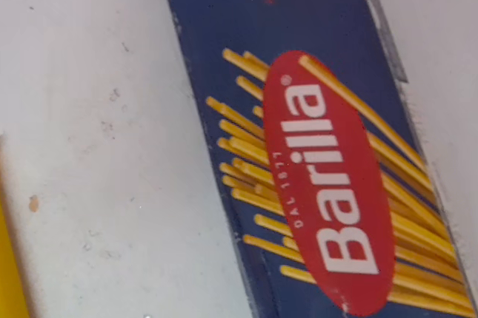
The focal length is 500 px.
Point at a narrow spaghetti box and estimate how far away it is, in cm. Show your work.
Location: (355, 281)
Edge pixels: (235, 241), (434, 188)
Size in pixels = sqrt((434 - 235)^2 + (241 - 188)^2) = 206 px
Physical size ≈ 6.6 cm
Distance from the camera = focal length * physical size / size in pixels = 500 * 6.6 / 206 = 16.0 cm
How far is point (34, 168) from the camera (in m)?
0.243
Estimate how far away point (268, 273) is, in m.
0.172
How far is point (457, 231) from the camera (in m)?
0.184
